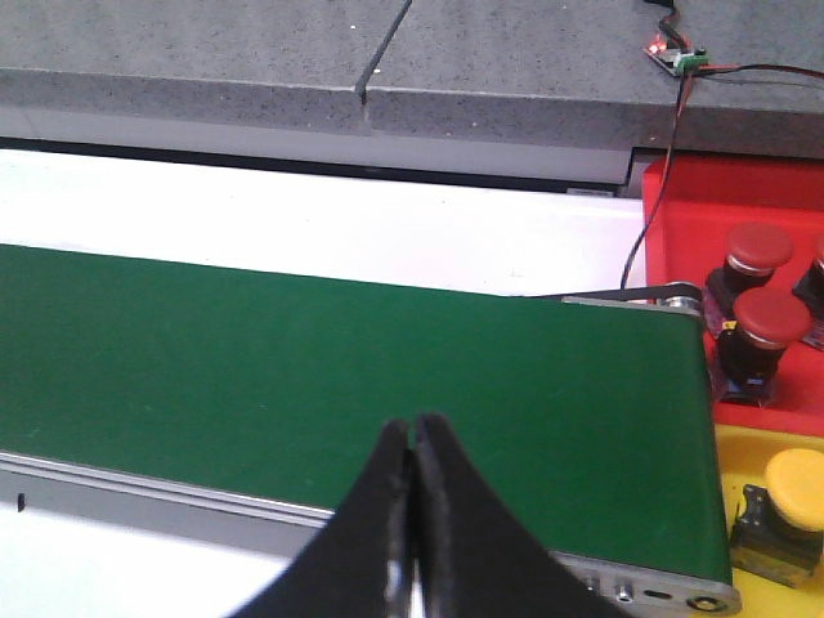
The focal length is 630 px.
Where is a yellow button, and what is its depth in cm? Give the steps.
Location: (793, 473)
Opposite edges: (794, 448), (794, 524)
Span in the image = 524 - 448 = 76 px
Actual span ≈ 3.4 cm
Depth = focal length · actual span / span in the image = 630 · 3.4 / 76 = 28.2 cm
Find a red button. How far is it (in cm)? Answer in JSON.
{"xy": [760, 245], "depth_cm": 38.2}
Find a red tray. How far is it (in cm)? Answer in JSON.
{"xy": [713, 192], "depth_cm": 51.5}
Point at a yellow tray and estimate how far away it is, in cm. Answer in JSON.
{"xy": [744, 449], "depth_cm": 35.5}
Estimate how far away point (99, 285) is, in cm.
41.9
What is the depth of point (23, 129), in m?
0.650
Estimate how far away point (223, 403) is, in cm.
34.4
